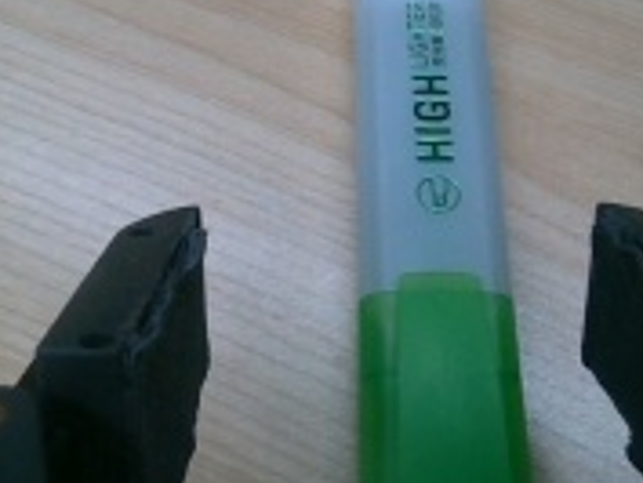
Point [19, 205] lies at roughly 145mm from the camera.
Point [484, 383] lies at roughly 113mm from the camera.
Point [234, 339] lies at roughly 132mm from the camera.
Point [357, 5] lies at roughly 156mm from the camera.
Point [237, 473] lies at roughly 122mm from the camera.
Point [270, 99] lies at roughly 156mm from the camera.
